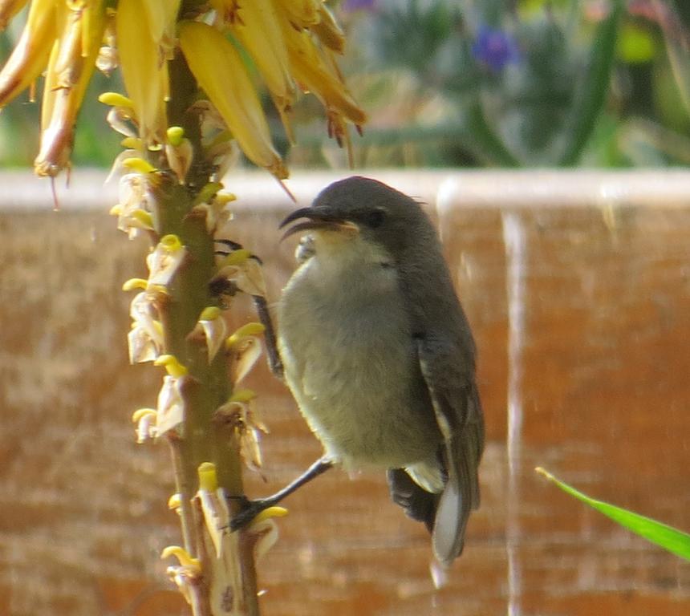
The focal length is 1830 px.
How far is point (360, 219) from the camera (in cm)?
47.8
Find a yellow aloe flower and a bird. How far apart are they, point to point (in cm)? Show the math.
Yellow aloe flower: at (230, 91), depth ≈ 35.3 cm
Bird: at (384, 353), depth ≈ 48.3 cm
Offset in the image plane ≈ 6.3 cm
Depth offset = 48.3 - 35.3 = 13.0 cm
Straight-line distance = √(offset in the image plane² + depth offset²) = √(6.3² + 13.0²) = 14.4 cm
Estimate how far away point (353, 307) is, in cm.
48.5
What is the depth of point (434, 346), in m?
0.483
